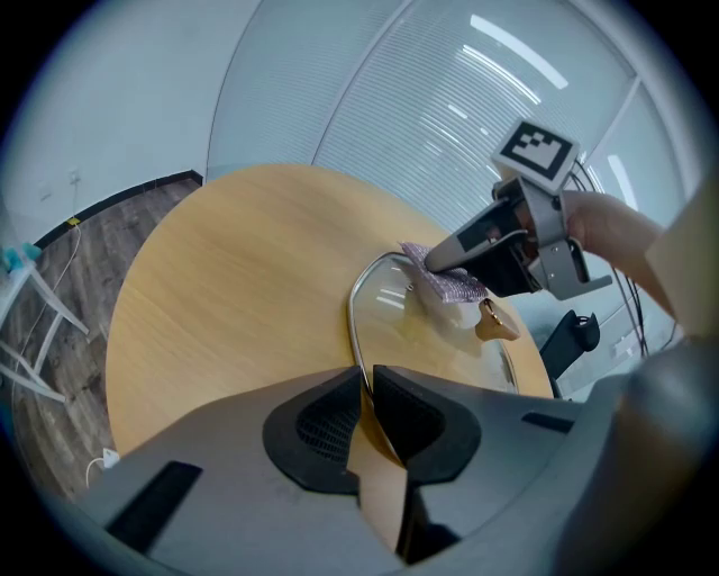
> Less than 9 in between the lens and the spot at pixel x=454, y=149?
No.
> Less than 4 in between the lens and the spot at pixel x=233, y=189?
No.
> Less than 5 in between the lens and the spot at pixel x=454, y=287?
No.
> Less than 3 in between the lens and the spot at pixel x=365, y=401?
No.
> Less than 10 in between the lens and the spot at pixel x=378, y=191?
No.
